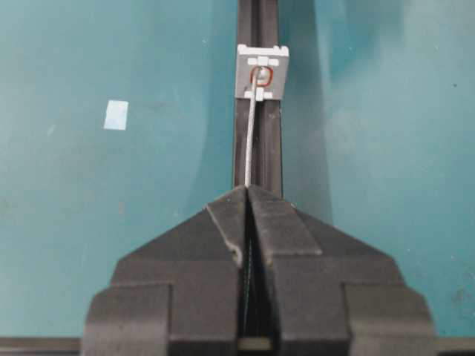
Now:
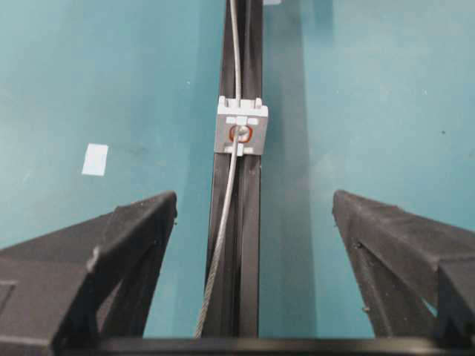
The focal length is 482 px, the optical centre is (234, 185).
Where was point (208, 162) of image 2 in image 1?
[226, 114]
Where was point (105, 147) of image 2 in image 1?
[125, 103]
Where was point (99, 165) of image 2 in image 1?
[120, 119]
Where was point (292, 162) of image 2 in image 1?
[308, 114]
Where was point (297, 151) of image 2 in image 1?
[313, 104]
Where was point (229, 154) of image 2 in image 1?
[249, 100]
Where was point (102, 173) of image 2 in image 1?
[123, 128]
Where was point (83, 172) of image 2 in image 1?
[105, 126]
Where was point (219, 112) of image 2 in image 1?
[241, 53]
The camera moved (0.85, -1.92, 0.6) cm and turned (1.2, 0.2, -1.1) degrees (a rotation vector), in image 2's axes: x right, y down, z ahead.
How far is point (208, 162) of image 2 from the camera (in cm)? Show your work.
Same point in image 1: (226, 114)
Lens distortion: small
Without the rotation = (226, 114) rotated by (-1.2, -0.2, 1.1) degrees = (226, 124)
Disparity in y = 124 − 162 = -38 px
Pixels from centre = 124 − 185 = -61 px
Depth = (focal length × move down − pixels from centre × move ahead) ÷ disparity = (482 × (-1.92) − (-61) × 0.6) ÷ (-38) = (-925.44 − (-36.6)) ÷ (-38) = -888.84 ÷ (-38) = 23.4 cm
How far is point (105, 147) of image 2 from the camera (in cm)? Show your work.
Same point in image 1: (125, 103)
Lens distortion: small
Without the rotation = (125, 103) rotated by (-1.2, -0.2, 1.1) degrees = (125, 111)
Disparity in y = 111 − 147 = -36 px
Pixels from centre = 111 − 185 = -74 px
Depth = (focal length × move down − pixels from centre × move ahead) ÷ disparity = (482 × (-1.92) − (-74) × 0.6) ÷ (-36) = (-925.44 − (-44.4)) ÷ (-36) = -881.04 ÷ (-36) = 24.5 cm
